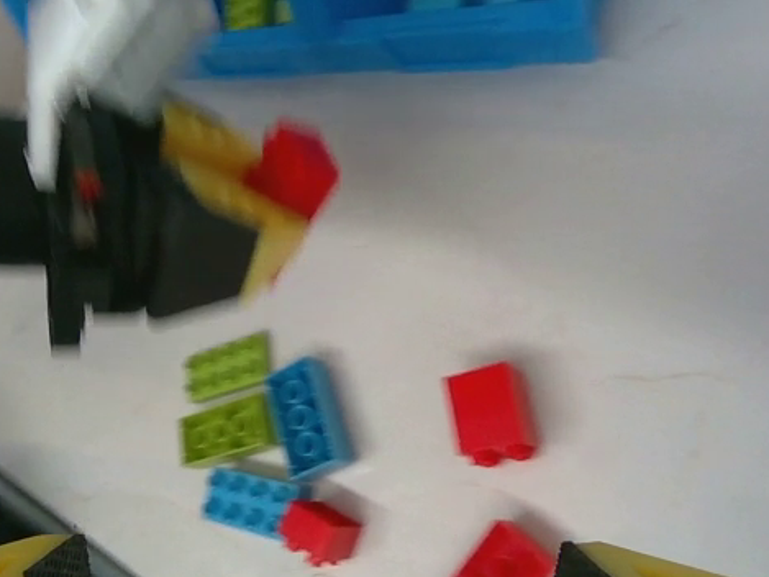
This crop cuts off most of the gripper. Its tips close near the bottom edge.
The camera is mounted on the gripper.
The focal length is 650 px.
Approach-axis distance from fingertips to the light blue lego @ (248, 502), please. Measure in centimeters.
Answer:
About 22.0 cm
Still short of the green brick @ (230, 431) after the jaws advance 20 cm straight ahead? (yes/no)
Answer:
Yes
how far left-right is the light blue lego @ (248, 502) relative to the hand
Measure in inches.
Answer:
Left 1.6 in
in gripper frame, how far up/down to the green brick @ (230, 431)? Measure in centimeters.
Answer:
Down 15.5 cm
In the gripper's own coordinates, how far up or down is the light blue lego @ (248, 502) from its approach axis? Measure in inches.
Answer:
Down 7.1 in
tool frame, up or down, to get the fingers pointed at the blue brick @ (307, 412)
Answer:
Down
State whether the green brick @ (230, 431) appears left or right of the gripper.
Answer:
Left
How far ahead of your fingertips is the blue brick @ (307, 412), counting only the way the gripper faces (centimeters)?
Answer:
About 23.7 cm
